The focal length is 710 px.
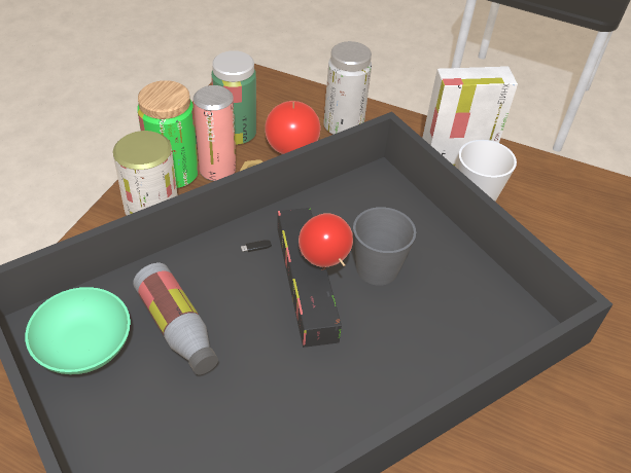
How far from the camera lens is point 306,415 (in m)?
0.769

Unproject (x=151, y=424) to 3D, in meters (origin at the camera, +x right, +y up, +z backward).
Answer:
(-0.175, -0.201, -0.751)

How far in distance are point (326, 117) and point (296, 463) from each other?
543 millimetres

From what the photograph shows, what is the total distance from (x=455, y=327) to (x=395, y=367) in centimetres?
9.6

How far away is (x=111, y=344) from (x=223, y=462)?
0.194 metres

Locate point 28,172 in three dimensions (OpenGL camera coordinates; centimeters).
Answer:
(-87.6, 19.6, -212.2)

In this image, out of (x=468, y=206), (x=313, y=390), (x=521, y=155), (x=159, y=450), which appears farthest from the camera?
(x=521, y=155)

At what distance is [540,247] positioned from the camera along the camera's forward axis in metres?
0.858

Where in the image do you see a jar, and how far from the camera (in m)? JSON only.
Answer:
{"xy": [243, 88], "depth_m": 0.992}

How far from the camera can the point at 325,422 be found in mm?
766

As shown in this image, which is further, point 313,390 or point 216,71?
point 216,71

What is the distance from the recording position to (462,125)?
968mm

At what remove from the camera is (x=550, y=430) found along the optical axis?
2.557ft

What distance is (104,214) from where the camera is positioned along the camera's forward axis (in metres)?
0.958

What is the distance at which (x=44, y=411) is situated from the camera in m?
0.752

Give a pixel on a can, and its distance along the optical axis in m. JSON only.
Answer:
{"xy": [215, 132], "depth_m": 0.943}

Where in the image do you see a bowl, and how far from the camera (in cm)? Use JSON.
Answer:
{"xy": [77, 330], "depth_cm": 82.0}

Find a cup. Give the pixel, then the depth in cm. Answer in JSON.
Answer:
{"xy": [382, 237], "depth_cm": 91.0}

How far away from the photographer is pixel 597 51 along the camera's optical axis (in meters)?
2.042

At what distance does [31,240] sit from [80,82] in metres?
0.742

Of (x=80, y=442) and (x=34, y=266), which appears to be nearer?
(x=80, y=442)
